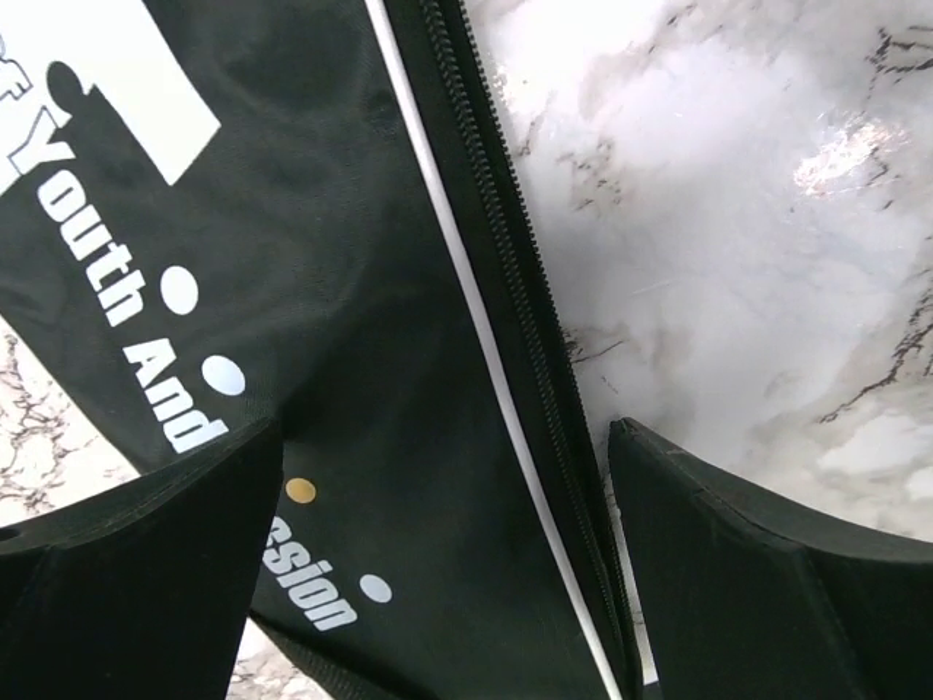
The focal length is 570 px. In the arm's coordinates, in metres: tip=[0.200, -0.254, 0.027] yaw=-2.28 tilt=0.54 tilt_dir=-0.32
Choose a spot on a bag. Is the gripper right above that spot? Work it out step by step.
Bag: pixel (264, 218)
Where the gripper would land: (446, 428)
Gap right in the picture: about -0.038 m
Gap up in the picture: about 0.054 m
Picture right, in the arm's axes = (cos(yaw), sin(yaw)) = (cos(-2.28), sin(-2.28)) = (-0.651, -0.759)
Picture up, in the arm's axes = (-sin(yaw), cos(yaw)) = (0.759, -0.651)
Move = gap right * picture right + gap up * picture up = -0.038 * (-0.651, -0.759) + 0.054 * (0.759, -0.651) = (0.066, -0.006) m
Goal = tip + move = (0.200, -0.254) + (0.066, -0.006) = (0.266, -0.260) m
Distance to move = sqrt(0.066^2 + (-0.006)^2) = 0.066 m
Lined up (within 0.02 m)? 0.066 >= 0.02, so no
